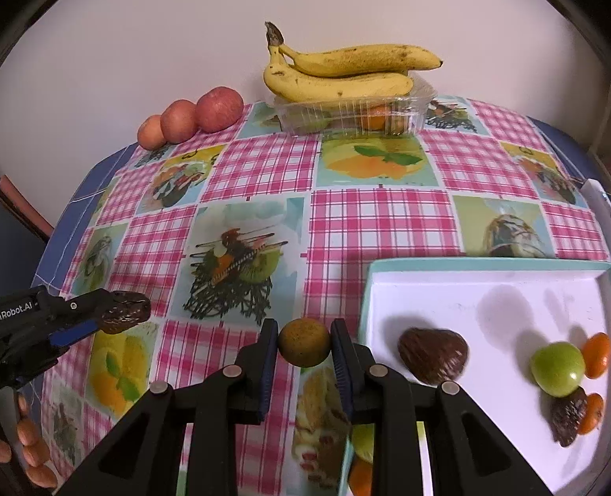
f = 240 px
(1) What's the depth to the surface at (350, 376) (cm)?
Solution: About 7.4cm.
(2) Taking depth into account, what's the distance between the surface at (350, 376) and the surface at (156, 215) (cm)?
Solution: About 28.5cm.
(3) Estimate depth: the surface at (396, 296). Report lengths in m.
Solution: About 0.156m.
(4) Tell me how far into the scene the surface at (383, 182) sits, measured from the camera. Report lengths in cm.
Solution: About 20.6cm.
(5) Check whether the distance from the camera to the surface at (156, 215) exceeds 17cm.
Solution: Yes.
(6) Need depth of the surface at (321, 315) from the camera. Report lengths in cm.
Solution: About 16.3cm.
